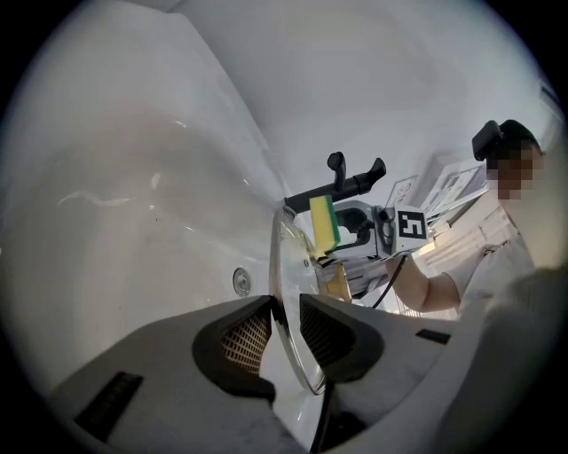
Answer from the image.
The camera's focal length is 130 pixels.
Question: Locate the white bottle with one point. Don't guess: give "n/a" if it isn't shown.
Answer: n/a

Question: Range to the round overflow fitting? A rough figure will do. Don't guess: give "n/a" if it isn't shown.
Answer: 0.26 m

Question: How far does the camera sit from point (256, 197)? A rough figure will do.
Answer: 0.18 m

